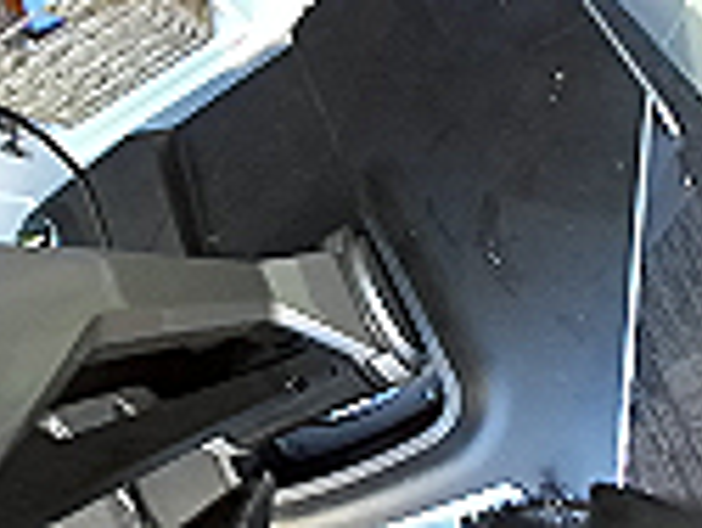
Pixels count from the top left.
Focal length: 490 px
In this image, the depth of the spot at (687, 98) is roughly 61.5 cm.
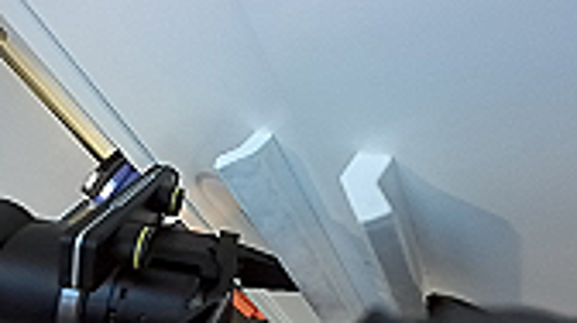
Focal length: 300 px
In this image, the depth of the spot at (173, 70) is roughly 17.7 cm.
